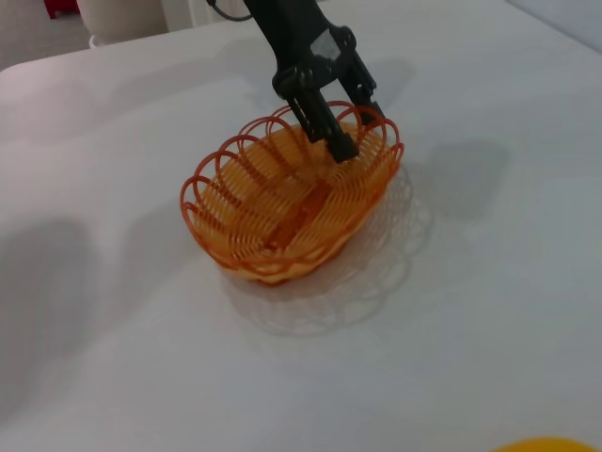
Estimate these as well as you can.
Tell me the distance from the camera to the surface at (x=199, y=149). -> Around 48.9 centimetres.
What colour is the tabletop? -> The tabletop is white or pale grey.
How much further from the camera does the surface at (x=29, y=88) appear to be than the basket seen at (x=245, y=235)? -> The gap is 22.6 centimetres.
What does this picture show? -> A black robotic gripper is holding the rim of an oval woven basket just above or on a shiny white tabletop, with part of something yellow at the bottom right corner.
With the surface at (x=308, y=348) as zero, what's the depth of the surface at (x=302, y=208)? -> Depth difference is 9.3 centimetres.
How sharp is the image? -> The image is a little soft and blurry.
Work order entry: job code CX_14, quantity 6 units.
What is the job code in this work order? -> CX_14
